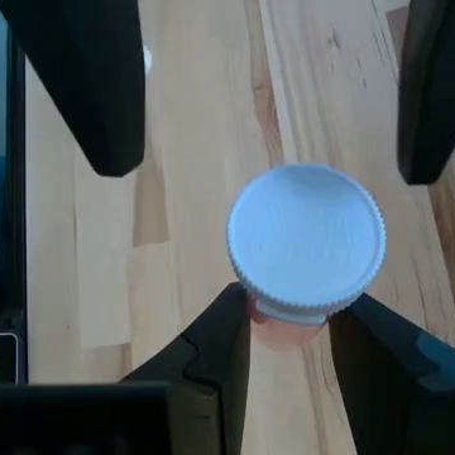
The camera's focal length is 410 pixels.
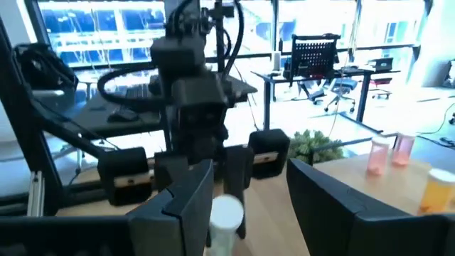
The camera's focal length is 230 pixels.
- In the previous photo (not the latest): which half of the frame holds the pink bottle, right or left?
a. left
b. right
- b
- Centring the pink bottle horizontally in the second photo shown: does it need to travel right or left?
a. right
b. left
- b
